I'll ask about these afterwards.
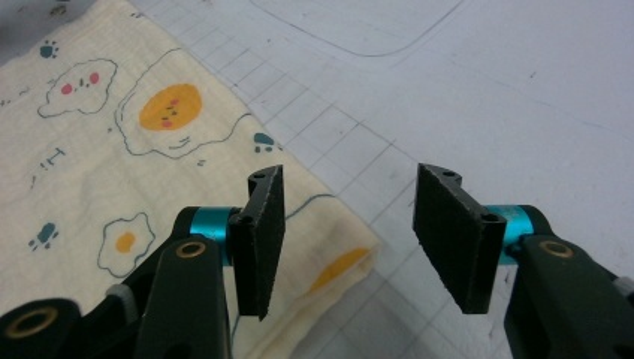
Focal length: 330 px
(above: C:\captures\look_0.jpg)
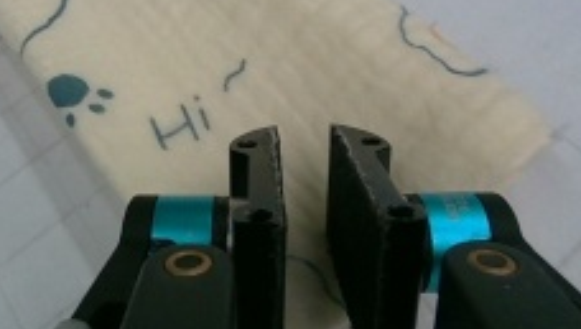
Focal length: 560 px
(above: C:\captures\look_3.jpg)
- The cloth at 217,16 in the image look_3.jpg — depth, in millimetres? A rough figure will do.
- The distance from the camera to the cloth at 217,16 in the image look_3.jpg comes out to 146 millimeters.
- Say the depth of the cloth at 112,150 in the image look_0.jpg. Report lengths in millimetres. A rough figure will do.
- The camera sees the cloth at 112,150 in the image look_0.jpg at a depth of 178 millimeters.
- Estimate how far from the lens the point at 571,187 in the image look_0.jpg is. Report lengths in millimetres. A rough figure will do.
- Looking through the camera, the point at 571,187 in the image look_0.jpg is about 123 millimeters away.
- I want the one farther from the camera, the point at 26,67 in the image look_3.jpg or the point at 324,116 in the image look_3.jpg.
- Of the point at 26,67 in the image look_3.jpg and the point at 324,116 in the image look_3.jpg, the more distant from the viewpoint is the point at 26,67 in the image look_3.jpg.
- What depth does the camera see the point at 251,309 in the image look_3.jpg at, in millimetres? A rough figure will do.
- The distance from the camera to the point at 251,309 in the image look_3.jpg comes out to 77 millimeters.
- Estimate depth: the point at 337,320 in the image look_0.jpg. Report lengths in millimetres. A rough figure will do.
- The point at 337,320 in the image look_0.jpg sits 116 millimeters from the camera.
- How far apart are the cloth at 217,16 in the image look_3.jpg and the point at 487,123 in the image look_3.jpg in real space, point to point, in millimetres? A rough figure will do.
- Measured in 3D, the distance from the cloth at 217,16 in the image look_3.jpg to the point at 487,123 in the image look_3.jpg is 76 millimeters.
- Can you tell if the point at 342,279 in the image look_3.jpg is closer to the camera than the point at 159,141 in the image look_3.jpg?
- yes
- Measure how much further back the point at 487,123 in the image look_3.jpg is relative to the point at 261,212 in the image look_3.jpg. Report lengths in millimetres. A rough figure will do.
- Relative to the camera, the point at 487,123 in the image look_3.jpg is deeper than the point at 261,212 in the image look_3.jpg by 31 millimeters.
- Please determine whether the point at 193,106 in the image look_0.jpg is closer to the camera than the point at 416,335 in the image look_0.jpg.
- no
